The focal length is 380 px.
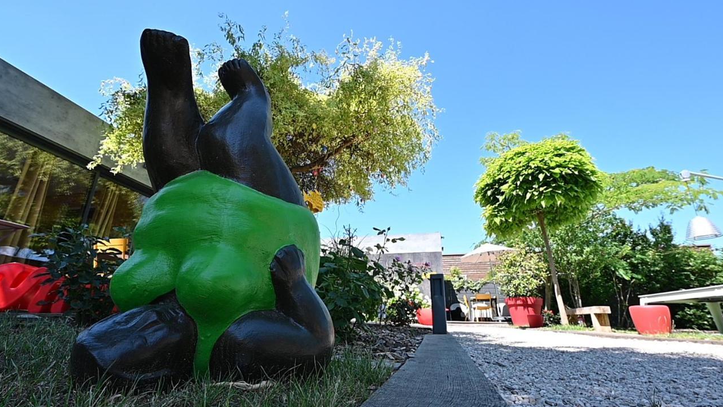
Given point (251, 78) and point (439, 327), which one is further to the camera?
point (439, 327)

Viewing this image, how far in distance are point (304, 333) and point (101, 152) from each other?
6357 millimetres

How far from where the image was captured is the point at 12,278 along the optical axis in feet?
12.0

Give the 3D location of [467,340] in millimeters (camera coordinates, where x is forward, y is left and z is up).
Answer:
(4615, -1303, -1684)

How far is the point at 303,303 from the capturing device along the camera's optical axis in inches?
57.5

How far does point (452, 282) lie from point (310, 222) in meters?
11.6

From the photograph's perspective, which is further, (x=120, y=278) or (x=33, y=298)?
(x=33, y=298)

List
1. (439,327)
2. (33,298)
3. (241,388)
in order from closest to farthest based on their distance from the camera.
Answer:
(241,388) < (33,298) < (439,327)

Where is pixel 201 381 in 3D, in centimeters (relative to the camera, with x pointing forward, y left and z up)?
(134, 57, -63)

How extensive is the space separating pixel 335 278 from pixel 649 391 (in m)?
2.07

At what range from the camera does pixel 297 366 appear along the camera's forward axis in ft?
4.58

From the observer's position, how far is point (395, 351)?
9.47 feet

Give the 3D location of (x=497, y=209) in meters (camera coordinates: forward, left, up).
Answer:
(8.45, -3.05, -0.13)

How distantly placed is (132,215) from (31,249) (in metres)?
1.92

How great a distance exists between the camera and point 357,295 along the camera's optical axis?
281 centimetres

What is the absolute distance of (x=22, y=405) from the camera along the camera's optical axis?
109 centimetres

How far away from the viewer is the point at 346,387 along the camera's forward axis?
54.7 inches

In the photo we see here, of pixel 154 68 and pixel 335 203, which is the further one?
pixel 335 203

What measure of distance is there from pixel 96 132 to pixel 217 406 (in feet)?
24.6

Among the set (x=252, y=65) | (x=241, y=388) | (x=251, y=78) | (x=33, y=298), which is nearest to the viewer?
(x=241, y=388)

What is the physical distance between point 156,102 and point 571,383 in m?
2.68

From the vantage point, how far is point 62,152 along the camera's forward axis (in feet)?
21.0

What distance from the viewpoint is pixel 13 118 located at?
5.52 meters
